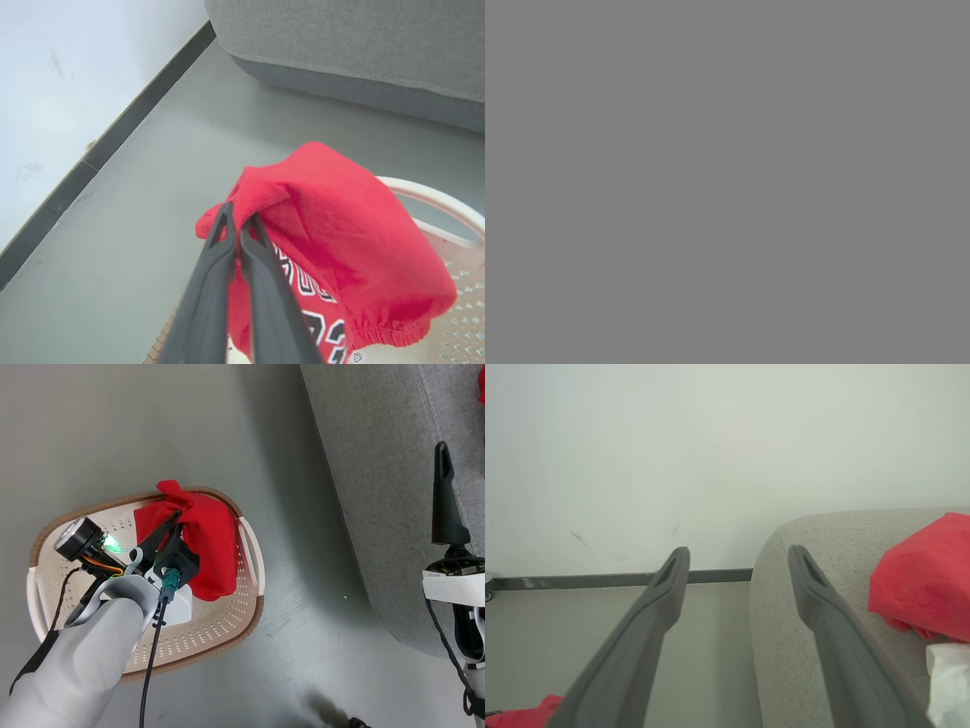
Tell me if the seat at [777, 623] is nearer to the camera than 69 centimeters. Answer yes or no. yes
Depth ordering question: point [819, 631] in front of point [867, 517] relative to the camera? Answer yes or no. yes
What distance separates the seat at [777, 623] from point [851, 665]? 25.3 centimeters
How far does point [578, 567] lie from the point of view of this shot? 76.3 centimeters
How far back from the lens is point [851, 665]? 6.1 centimeters
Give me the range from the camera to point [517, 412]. 53.5 centimeters
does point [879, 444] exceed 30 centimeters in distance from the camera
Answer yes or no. yes
